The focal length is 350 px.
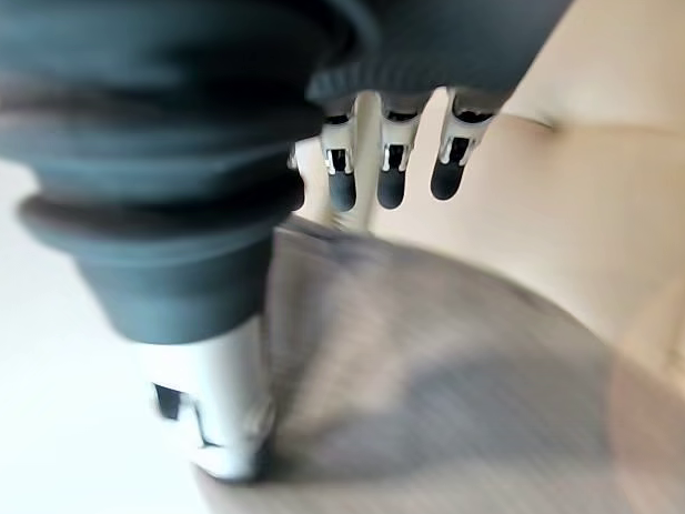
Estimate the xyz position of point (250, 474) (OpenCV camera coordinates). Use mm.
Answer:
(-30, 72, 112)

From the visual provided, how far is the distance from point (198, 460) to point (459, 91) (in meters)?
0.125

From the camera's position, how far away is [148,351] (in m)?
0.070

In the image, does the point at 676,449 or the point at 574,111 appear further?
the point at 574,111

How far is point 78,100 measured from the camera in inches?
1.88

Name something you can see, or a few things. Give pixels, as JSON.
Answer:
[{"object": "cushion", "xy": [429, 412]}]

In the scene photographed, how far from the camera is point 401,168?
0.563ft

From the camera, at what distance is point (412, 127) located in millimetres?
140

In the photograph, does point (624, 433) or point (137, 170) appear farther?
point (624, 433)

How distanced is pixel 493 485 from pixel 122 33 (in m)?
0.118

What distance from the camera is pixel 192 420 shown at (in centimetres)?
8.7

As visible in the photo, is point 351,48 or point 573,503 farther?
point 573,503

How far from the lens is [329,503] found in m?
0.087

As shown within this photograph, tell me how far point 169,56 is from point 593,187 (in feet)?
1.571

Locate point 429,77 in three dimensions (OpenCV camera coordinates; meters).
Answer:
(0.018, -0.038, 0.076)

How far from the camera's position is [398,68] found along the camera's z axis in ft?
0.243

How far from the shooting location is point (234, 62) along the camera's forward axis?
0.165 feet

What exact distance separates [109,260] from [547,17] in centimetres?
8.7
